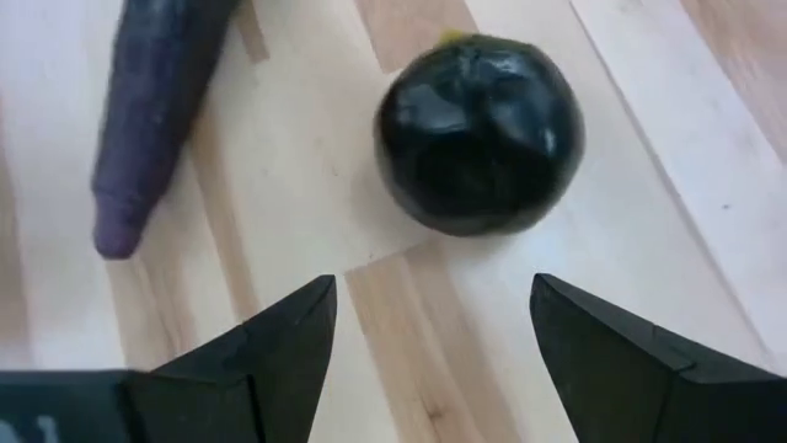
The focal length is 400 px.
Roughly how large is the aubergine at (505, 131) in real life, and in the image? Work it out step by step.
Actual span ~ 6.1 cm
Edges: (376, 142), (582, 126)
Span in pixels = sqrt((582 - 376)**2 + (142 - 126)**2) = 207 px
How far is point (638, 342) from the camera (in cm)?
6.7
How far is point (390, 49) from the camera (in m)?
0.174
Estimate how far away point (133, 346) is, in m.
0.151
